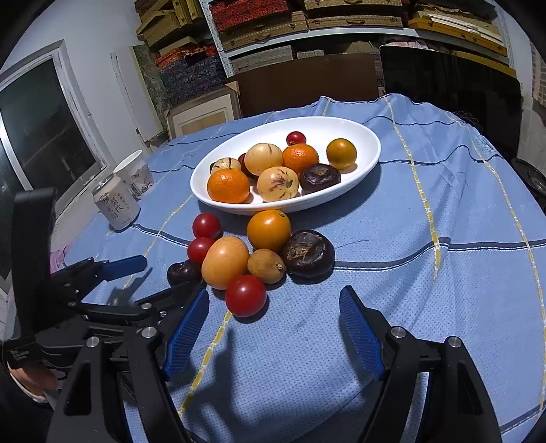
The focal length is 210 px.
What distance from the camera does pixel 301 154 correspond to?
0.230 metres

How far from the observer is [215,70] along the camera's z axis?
3.842ft

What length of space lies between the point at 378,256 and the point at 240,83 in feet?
4.450

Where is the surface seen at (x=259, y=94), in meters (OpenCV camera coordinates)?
(-0.083, -0.780, 1.151)

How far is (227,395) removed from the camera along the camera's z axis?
0.352 ft

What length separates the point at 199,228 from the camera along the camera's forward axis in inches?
8.20

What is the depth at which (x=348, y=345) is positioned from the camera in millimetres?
115

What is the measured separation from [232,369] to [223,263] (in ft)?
0.259

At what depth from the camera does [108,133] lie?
1025mm

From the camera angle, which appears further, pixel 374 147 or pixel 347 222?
pixel 374 147

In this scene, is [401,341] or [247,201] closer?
[401,341]

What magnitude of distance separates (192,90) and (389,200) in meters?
1.634

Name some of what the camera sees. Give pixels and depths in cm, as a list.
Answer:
- drink can (115, 207): 28.8 cm
- white oval plate (364, 136): 26.4 cm
- yellow-orange fruit (225, 263): 15.4 cm
- paper cup (134, 174): 34.5 cm
- dark wrinkled fruit (309, 253): 15.6 cm

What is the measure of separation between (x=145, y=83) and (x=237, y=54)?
752 mm

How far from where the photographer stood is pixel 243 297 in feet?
0.458

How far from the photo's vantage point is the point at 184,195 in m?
0.322

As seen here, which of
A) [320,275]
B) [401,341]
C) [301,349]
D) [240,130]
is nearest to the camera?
[401,341]

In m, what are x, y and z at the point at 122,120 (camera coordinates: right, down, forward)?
(-1.038, -0.715, 1.095)
